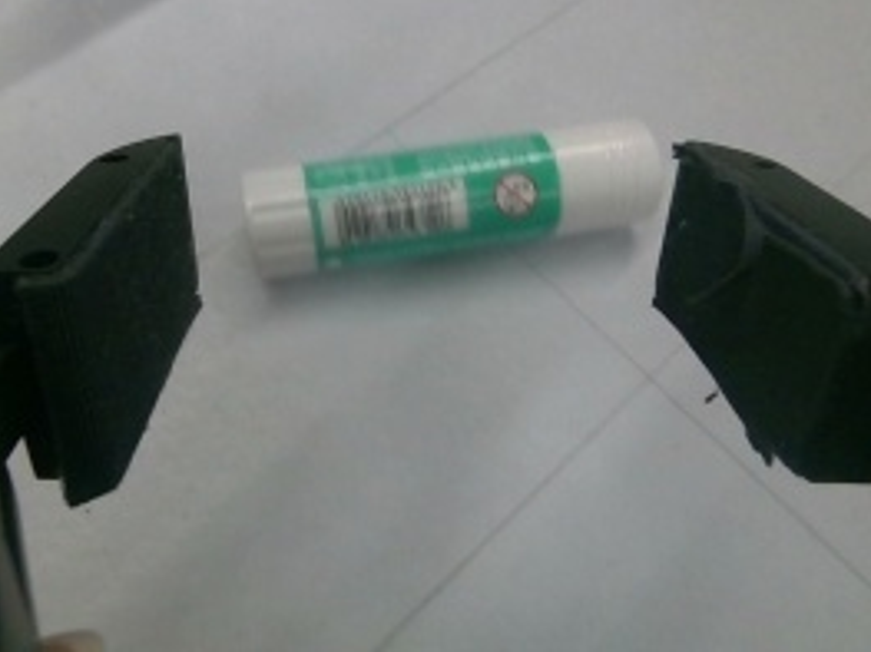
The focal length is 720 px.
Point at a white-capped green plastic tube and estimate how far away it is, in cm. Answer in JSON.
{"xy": [524, 186], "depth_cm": 16.2}
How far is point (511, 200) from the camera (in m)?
0.162
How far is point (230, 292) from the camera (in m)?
0.172
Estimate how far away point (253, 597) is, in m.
0.141
